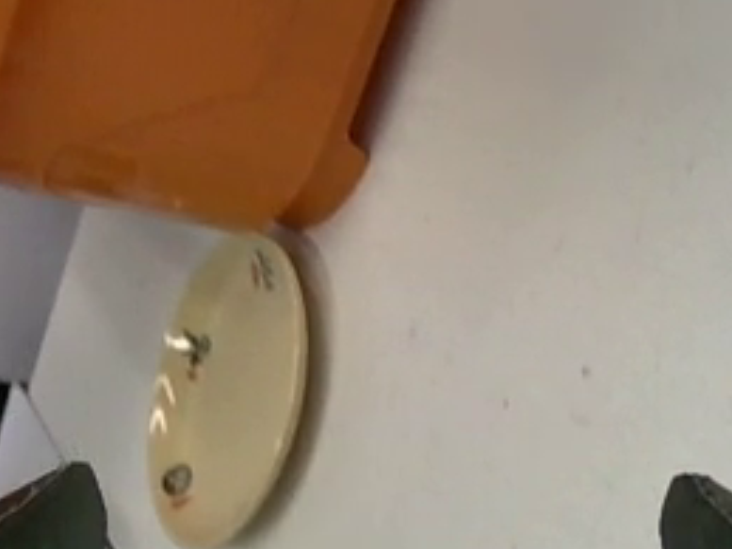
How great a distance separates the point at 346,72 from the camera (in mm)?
463

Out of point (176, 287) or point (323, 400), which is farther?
point (176, 287)

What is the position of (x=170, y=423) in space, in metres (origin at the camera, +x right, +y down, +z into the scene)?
(-0.100, 0.077, 0.574)

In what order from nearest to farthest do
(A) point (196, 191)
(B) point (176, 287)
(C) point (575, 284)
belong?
1. (C) point (575, 284)
2. (A) point (196, 191)
3. (B) point (176, 287)

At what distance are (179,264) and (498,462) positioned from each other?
0.324m

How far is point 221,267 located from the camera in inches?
22.31

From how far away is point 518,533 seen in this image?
34.9 centimetres

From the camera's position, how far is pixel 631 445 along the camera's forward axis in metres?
0.317

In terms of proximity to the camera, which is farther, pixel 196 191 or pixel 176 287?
pixel 176 287

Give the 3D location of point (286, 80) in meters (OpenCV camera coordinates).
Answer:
(-0.031, -0.076, 0.451)

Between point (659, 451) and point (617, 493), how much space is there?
0.064 feet

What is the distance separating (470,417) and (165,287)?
1.040 feet

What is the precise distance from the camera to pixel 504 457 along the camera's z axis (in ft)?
1.192

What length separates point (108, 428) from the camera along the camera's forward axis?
2.240 ft

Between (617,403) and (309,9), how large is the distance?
208 millimetres

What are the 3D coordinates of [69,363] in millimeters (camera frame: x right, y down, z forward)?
(-204, 63, 775)

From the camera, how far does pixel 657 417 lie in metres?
0.311

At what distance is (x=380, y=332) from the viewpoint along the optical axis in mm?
447

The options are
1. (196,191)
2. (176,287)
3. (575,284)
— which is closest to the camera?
(575,284)

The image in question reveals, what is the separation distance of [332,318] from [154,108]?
0.117 meters

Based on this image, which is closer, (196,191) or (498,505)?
(498,505)

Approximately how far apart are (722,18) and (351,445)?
0.217 metres

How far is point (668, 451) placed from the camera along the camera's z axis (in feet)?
0.999
